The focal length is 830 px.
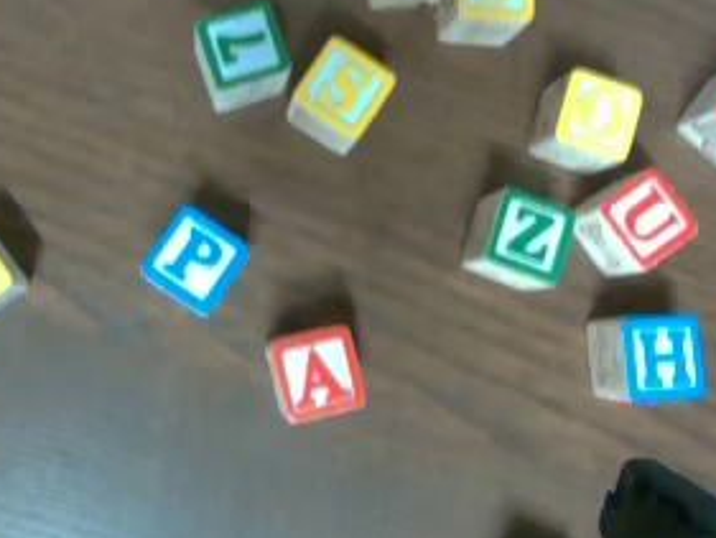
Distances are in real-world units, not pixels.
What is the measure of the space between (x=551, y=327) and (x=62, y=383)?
0.198 m

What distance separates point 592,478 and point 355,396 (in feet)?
0.366

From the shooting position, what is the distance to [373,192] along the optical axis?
0.343 m

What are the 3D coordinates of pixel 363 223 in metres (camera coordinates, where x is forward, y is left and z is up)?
(0.341, -0.001, 0.019)

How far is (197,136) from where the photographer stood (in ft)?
1.086

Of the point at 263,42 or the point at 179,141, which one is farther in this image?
the point at 179,141

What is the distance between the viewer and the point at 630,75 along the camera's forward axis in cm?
36.8

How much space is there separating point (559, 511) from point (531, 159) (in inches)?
5.61

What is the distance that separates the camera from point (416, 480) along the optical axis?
33.8cm

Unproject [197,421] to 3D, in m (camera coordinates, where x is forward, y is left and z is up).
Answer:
(0.323, 0.063, -0.060)

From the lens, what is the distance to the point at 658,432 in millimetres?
358

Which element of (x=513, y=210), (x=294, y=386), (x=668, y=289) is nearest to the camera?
(x=294, y=386)

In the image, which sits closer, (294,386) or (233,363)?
(294,386)

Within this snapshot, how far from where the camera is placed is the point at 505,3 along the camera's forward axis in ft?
1.074

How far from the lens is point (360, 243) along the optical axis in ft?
1.117

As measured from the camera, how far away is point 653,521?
0.284 ft

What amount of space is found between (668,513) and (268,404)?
0.834 ft

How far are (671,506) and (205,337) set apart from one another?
0.844 ft

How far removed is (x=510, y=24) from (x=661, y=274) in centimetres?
12.2

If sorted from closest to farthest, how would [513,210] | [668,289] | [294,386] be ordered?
[294,386]
[513,210]
[668,289]

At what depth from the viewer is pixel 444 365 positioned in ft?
1.126

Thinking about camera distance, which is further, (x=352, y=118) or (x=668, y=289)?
(x=668, y=289)

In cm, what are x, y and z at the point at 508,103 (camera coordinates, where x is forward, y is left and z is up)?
(35.7, -6.2, 7.0)
